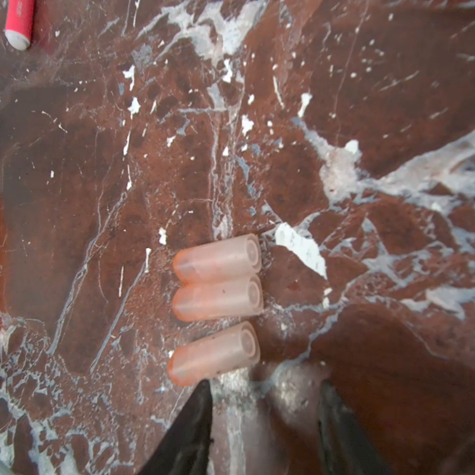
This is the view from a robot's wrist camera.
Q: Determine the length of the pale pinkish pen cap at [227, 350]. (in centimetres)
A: 3.9
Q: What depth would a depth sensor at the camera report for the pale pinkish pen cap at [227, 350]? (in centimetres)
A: 10.2
